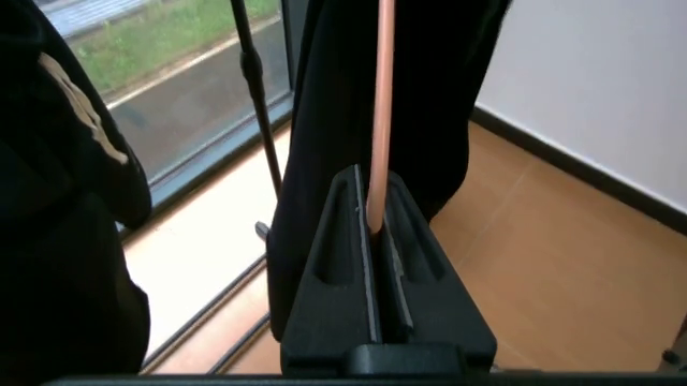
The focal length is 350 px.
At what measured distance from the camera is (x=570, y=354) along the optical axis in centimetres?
102.7

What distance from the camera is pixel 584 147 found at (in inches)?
51.94

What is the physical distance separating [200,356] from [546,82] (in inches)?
59.16

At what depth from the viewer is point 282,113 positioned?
1545 millimetres

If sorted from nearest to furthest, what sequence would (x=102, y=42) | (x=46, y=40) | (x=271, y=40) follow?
1. (x=46, y=40)
2. (x=102, y=42)
3. (x=271, y=40)

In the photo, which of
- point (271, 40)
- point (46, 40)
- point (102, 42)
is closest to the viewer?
point (46, 40)

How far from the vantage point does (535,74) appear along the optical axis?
1.297 m

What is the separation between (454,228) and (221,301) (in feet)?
2.778

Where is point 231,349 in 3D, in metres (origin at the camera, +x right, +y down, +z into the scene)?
(-0.319, 0.462, 1.019)

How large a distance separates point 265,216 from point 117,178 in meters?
0.861

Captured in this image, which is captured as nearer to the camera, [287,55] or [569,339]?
[569,339]

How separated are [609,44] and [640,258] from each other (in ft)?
2.409

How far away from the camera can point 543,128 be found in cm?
139.1

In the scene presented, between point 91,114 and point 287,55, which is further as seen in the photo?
point 287,55

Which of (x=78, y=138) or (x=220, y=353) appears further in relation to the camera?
(x=220, y=353)

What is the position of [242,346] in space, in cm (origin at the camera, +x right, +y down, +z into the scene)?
(-29.0, 46.0, 102.9)

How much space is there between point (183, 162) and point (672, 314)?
1.765 metres

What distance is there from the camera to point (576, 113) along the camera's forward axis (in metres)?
1.269

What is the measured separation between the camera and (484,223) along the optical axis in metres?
1.293

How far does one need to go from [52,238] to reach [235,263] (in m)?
0.858

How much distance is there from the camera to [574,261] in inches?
47.13

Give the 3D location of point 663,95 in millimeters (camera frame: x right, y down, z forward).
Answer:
(1000, -297, 1064)

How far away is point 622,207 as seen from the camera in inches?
52.02
